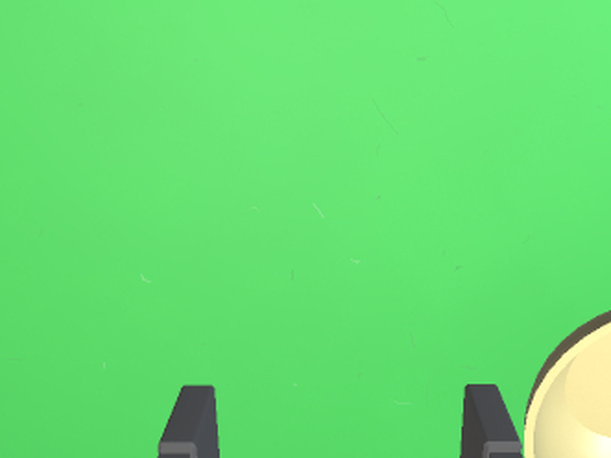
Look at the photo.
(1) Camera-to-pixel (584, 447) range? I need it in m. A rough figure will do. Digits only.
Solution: 0.24
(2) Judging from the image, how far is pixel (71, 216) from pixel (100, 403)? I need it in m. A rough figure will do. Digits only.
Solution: 0.08
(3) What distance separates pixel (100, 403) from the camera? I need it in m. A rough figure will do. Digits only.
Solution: 0.26
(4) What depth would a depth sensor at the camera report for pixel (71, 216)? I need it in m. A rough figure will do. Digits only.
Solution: 0.24
